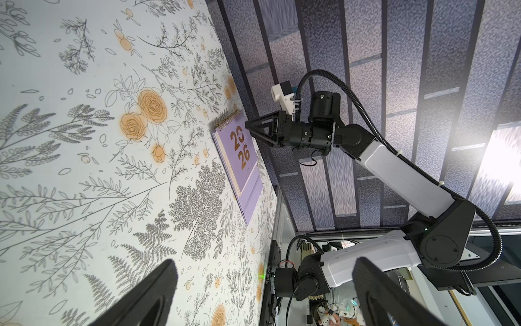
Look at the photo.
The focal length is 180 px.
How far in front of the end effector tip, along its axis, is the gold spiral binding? 0.283 metres
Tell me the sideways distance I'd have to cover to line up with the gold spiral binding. left by 0.080 metres
